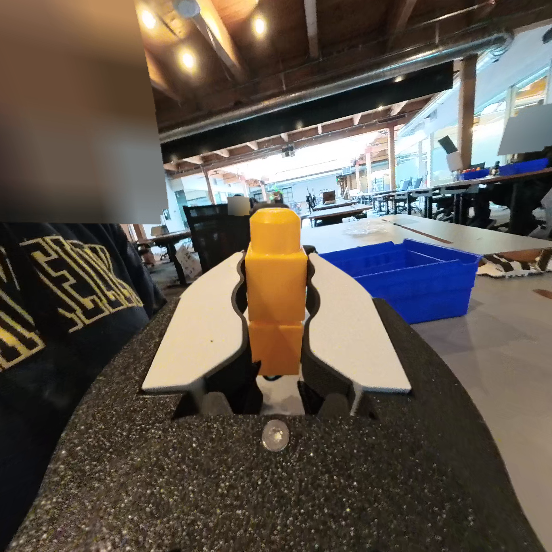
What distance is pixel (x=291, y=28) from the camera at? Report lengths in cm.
Pixel (x=291, y=28) sits about 338.1 cm away.
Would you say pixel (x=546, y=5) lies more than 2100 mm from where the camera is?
Yep.
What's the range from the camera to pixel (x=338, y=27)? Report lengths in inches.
Roughly 137.7 in.
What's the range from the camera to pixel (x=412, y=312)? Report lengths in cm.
I'd say 38.0 cm.
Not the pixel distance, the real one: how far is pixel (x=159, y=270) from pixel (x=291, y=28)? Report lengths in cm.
I'd say 457.0 cm.
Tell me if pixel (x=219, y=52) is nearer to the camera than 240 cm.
Nope.
